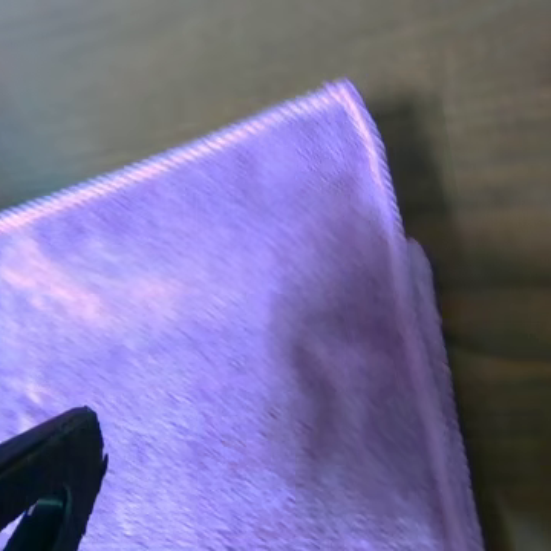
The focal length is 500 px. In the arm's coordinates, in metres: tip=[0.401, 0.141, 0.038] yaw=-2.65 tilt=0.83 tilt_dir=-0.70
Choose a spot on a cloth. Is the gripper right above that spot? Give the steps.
Cloth: at (196, 297)
Where the gripper would land: (401, 452)
Offset right in the picture ≈ -0.073 m
Offset up in the picture ≈ 0.050 m
Picture right, in the arm's axes = (cos(yaw), sin(yaw)) = (cos(-2.65), sin(-2.65)) = (-0.882, -0.472)
Picture up, in the arm's axes = (-sin(yaw), cos(yaw)) = (0.472, -0.882)
Move = offset right · picture right + offset up · picture up = -0.073 · (-0.882, -0.472) + 0.050 · (0.472, -0.882) = (0.088, -0.010) m
New position = tip + move = (0.401, 0.141) + (0.088, -0.010) = (0.489, 0.131) m
Distance to move = √(0.088² + (-0.010)²) = 0.089 m
Lined up (within 0.02 m)? 0.089 ≥ 0.02, so no
